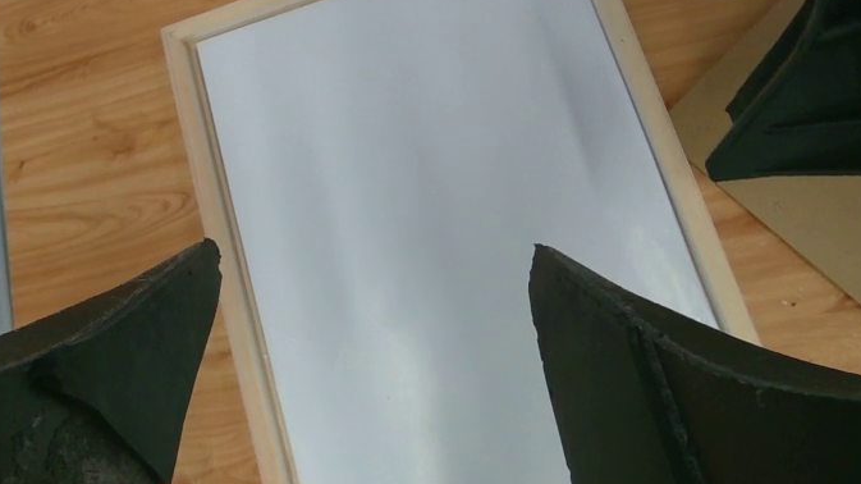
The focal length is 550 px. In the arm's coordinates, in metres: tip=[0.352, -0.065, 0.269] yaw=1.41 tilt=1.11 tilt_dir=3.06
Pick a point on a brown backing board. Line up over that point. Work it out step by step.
Brown backing board: at (839, 215)
Where the gripper would land: (428, 289)
Offset right in the image ≈ 0.275 m
Offset up in the image ≈ 0.050 m
Image right, in the arm's axes = (cos(yaw), sin(yaw)) = (cos(1.41), sin(1.41)) = (0.160, 0.987)
Image up, in the arm's axes = (-sin(yaw), cos(yaw)) = (-0.987, 0.160)
Move = offset right × image right + offset up × image up = 0.275 × (0.160, 0.987) + 0.050 × (-0.987, 0.160) = (-0.005, 0.279) m
New position = tip + move = (0.352, -0.065) + (-0.005, 0.279) = (0.347, 0.214) m
Length of the move = √((-0.005)² + 0.279²) = 0.279 m
Lined up before the move (within 0.02 m)? 0.279 ≥ 0.02, so no
